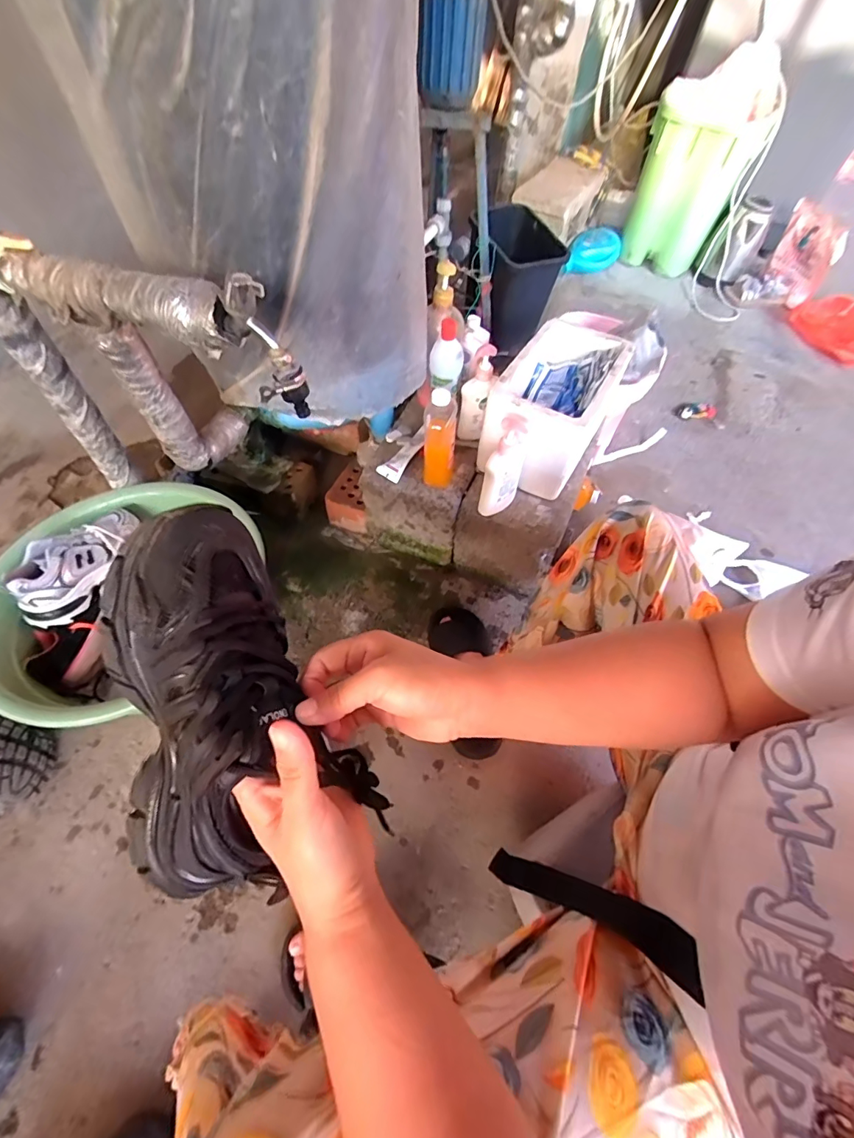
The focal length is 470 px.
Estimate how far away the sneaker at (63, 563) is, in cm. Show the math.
Edges: (125, 509), (27, 624)
Actual span parallel to the image plane ≈ 26.3 cm
Span in the image = √((125 − 27)² + (624 − 509)²) = 151 px
Depth = focal length × actual span ÷ span in the image = 470 × 26.3 ÷ 151 = 81.9 cm
